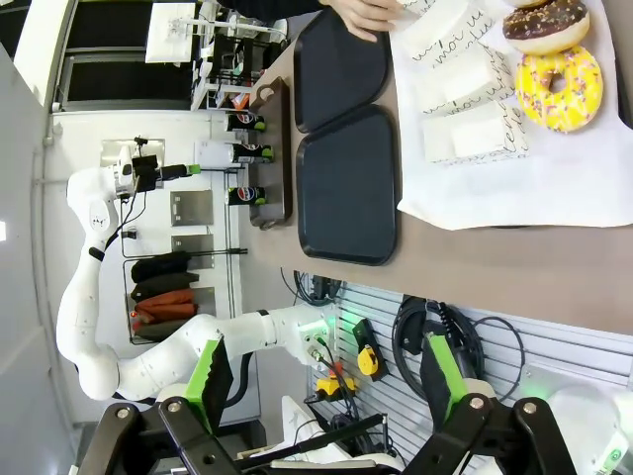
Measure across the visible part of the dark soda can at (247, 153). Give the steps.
Real span ≈ 11.4 cm
Opposite edges: (231, 153), (272, 153)
Apparent span = 272 - 231 = 41 px
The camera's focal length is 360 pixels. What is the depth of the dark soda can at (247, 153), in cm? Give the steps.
Distance = focal length · real span / apparent span = 360 · 11.4 / 41 = 100.1 cm
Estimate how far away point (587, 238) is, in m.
0.280
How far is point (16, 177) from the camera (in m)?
2.525
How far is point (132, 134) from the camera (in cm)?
380.4
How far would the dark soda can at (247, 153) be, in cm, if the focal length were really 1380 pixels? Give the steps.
Distance = focal length · real span / apparent span = 1380 · 11.4 / 41 = 383.7 cm
